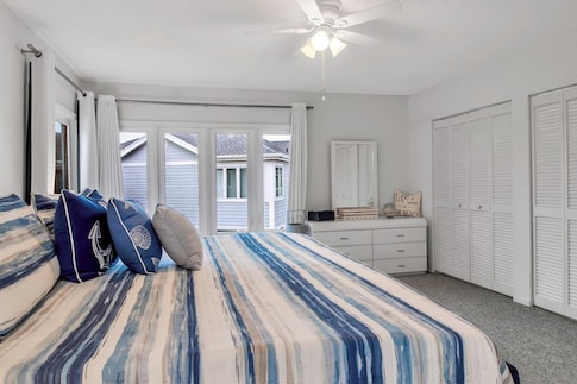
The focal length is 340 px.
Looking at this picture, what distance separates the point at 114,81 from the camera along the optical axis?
12.4ft

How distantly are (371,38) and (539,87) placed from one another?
1.68m

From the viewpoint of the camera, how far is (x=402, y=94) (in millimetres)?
4746

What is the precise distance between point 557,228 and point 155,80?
165 inches

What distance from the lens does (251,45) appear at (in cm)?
283

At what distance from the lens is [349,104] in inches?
182

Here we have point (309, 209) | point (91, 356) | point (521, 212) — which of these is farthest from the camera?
point (309, 209)

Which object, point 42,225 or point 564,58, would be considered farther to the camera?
point 564,58

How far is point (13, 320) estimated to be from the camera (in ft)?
3.37

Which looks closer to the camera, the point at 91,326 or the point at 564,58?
the point at 91,326

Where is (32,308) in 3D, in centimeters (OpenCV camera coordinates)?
(-93, 42, 118)

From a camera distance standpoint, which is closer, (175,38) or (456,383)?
(456,383)

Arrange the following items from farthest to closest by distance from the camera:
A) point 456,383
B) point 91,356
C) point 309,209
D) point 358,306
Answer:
1. point 309,209
2. point 358,306
3. point 456,383
4. point 91,356

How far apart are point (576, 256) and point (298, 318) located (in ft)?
9.50

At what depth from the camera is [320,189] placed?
455 cm

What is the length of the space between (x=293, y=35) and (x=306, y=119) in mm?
1776

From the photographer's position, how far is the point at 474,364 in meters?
1.07

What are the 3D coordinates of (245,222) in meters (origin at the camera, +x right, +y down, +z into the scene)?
(-0.56, 0.39, 4.32)

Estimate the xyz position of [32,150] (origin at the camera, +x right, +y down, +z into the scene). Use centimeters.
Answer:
(-179, -29, 225)

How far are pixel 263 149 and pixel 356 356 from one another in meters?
3.54

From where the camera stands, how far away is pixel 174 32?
253 centimetres

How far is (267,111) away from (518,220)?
292 centimetres

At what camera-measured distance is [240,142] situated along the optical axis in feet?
14.0
